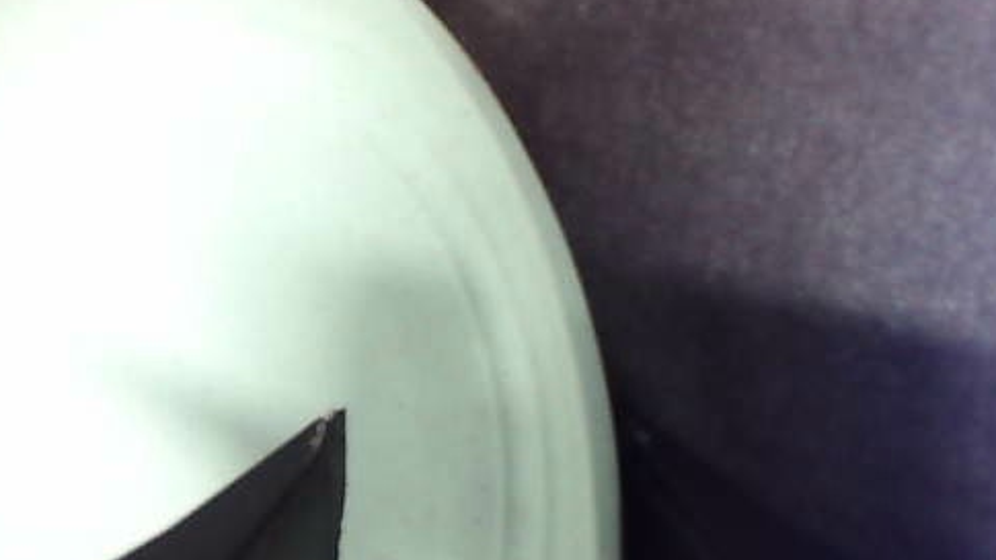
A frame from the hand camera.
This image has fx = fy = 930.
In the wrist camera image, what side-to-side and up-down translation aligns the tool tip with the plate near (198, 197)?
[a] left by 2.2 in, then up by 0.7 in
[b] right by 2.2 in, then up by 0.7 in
[a]
